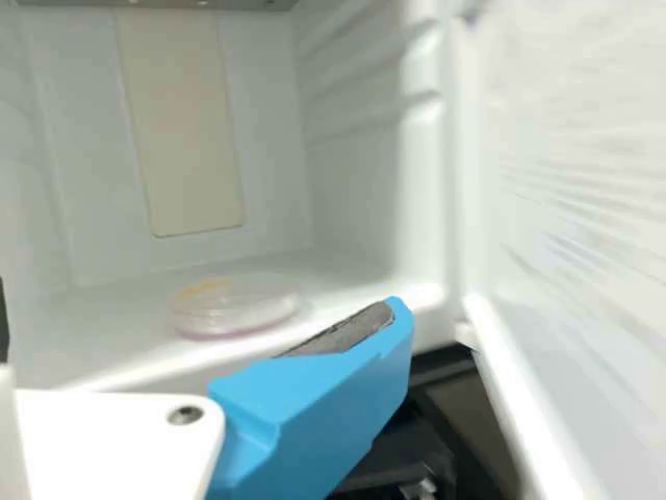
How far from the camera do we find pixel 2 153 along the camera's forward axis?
0.345 meters

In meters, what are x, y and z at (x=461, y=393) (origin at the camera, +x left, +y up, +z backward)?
(-0.089, -0.100, -0.326)

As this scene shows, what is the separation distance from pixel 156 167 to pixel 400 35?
10.35 inches

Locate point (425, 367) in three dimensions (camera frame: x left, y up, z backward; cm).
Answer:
(-6.5, -8.3, -33.0)

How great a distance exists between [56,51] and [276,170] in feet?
0.733

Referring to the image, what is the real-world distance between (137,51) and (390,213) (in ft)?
0.910

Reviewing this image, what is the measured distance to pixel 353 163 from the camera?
43.2cm

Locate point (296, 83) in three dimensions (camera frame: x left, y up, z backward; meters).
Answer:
(0.039, 0.175, -0.497)

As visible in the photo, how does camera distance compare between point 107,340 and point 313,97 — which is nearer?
point 107,340

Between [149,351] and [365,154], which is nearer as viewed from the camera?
[149,351]

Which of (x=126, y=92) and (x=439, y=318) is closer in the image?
(x=439, y=318)

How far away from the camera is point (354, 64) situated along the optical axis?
15.74 inches

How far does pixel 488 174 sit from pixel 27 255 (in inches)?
13.36

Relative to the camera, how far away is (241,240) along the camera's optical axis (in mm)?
508

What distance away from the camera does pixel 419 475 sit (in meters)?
0.264

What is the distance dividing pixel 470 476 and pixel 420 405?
0.210ft

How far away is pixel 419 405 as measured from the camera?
32.0 centimetres

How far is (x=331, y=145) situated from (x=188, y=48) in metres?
0.163

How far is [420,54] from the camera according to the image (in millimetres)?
318

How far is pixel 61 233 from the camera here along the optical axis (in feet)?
1.405

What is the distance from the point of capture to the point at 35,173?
1.289 feet
